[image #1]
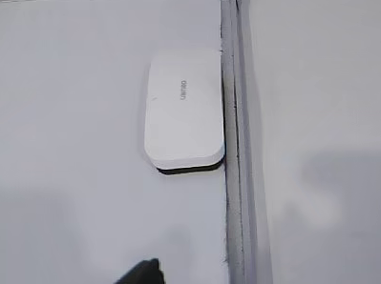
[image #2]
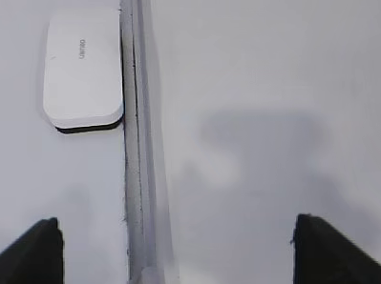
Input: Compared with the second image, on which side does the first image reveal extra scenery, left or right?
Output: left
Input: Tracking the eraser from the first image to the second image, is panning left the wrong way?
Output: no
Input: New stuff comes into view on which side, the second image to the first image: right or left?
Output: left
